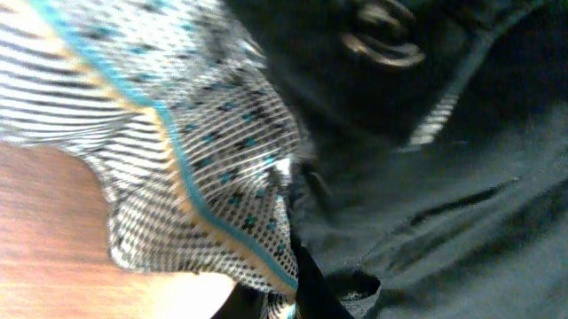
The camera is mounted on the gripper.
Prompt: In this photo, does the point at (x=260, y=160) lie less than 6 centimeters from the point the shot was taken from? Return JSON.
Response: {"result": false}

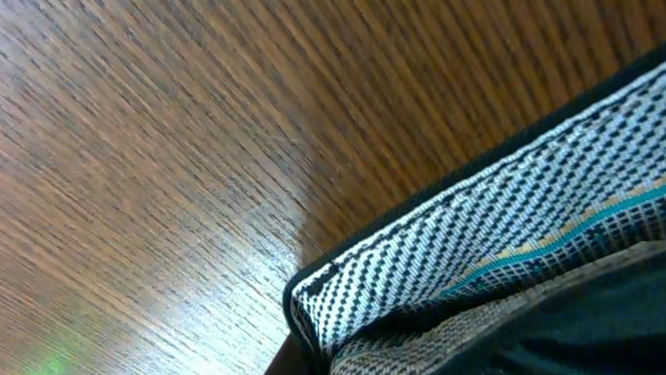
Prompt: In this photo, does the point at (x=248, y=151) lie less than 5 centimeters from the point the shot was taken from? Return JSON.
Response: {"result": false}

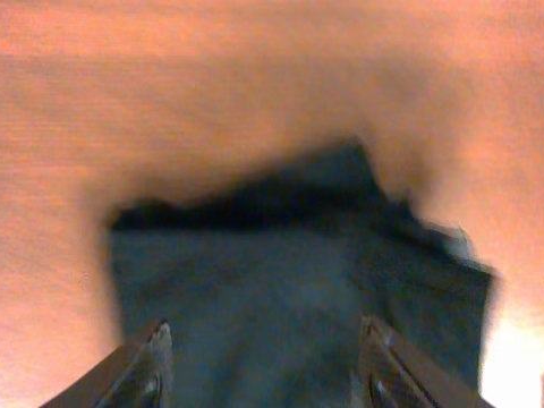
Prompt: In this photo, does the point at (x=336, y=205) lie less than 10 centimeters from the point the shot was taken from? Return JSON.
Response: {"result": false}

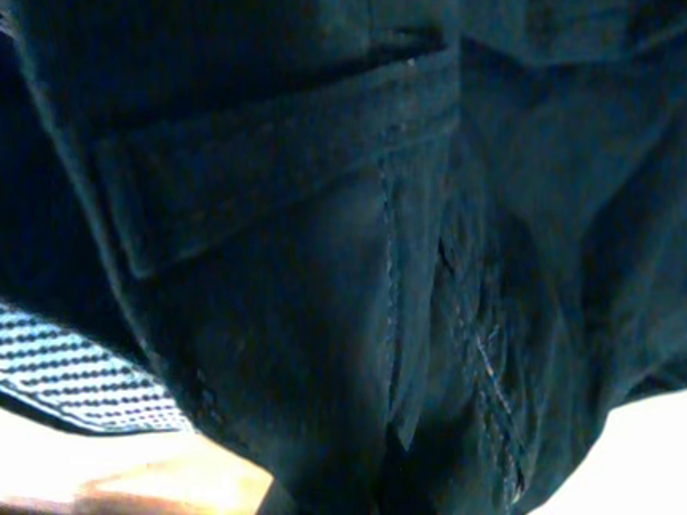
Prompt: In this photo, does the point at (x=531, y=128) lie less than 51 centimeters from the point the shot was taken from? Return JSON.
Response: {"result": true}

